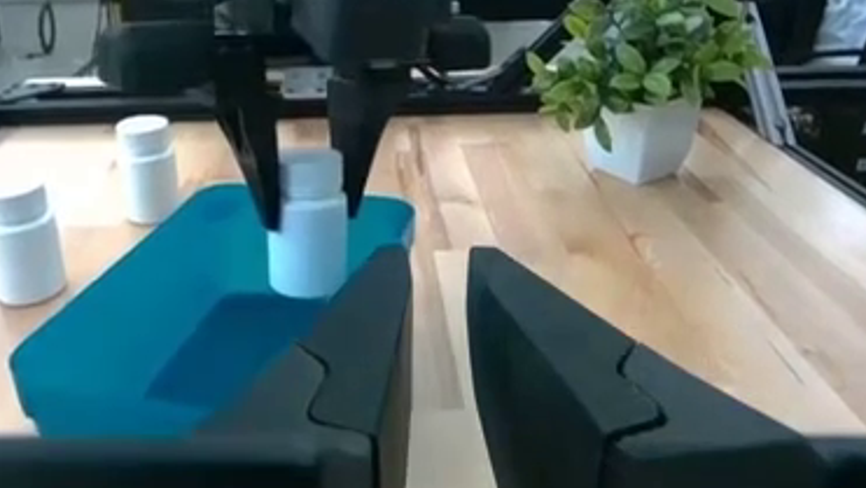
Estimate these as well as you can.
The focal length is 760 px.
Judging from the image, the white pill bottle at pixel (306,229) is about 7.5 cm long.
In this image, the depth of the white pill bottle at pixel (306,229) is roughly 37.1 cm.
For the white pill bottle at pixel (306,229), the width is 3.2 cm.
